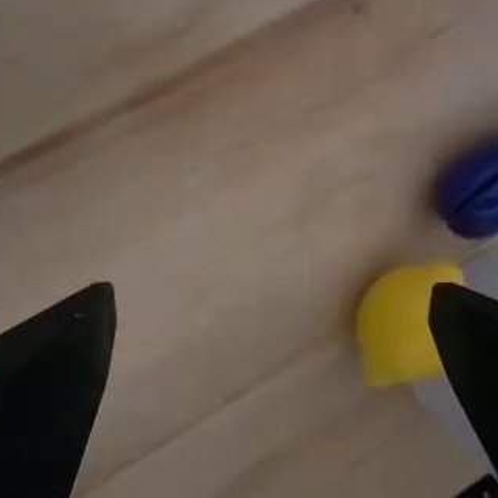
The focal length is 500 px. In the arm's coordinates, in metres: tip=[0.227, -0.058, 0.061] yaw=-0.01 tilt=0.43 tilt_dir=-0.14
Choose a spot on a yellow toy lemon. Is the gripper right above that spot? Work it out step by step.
Yellow toy lemon: pixel (401, 356)
Spot straight below the gripper: (168, 199)
Gap right in the image ≈ 0.081 m
Gap up in the image ≈ -0.066 m
Image right, in the arm's axes = (cos(yaw), sin(yaw)) = (cos(-0.01), sin(-0.01)) = (1.000, -0.010)
Image up, in the arm's axes = (-sin(yaw), cos(yaw)) = (0.010, 1.000)
Move = gap right * image right + gap up * image up = 0.081 * (1.000, -0.010) + (-0.066) * (0.010, 1.000) = (0.080, -0.067) m
New position = tip + move = (0.227, -0.058) + (0.080, -0.067) = (0.307, -0.125) m
Distance to move = sqrt(0.080^2 + (-0.067)^2) = 0.104 m
Lined up (within 0.02 m)? 0.104 >= 0.02, so no
